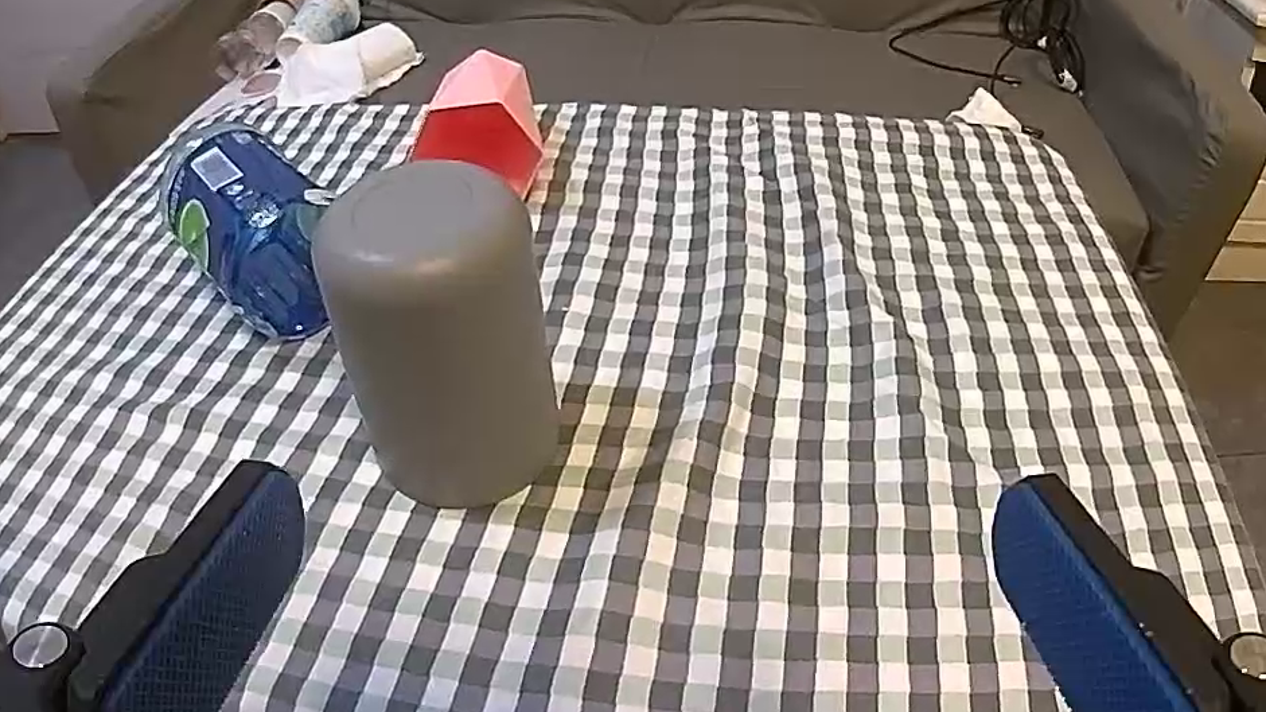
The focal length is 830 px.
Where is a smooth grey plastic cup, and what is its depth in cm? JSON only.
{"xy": [424, 255], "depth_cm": 22.4}
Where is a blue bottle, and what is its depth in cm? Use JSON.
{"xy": [237, 206], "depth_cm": 31.3}
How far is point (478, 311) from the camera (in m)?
0.232
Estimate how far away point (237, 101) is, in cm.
101.3
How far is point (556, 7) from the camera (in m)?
1.191
